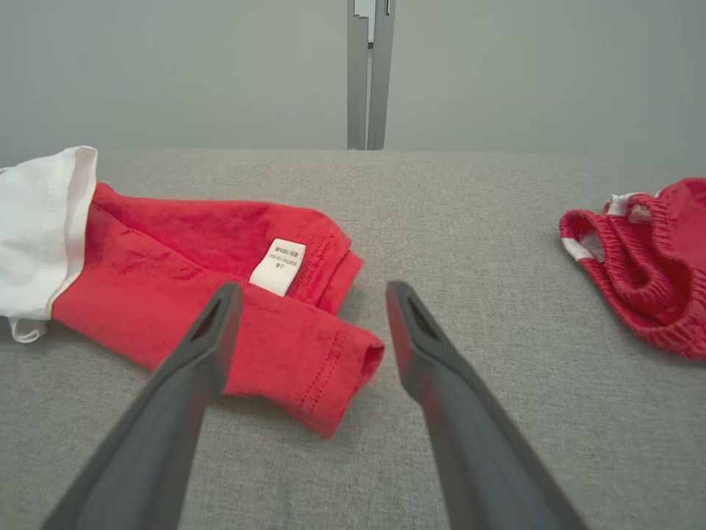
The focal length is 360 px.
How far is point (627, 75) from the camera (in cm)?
57.5
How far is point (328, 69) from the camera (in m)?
0.666
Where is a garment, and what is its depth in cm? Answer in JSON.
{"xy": [671, 252], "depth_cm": 20.9}
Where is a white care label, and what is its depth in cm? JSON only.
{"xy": [275, 271], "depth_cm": 21.5}
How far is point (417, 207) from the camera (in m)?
0.326
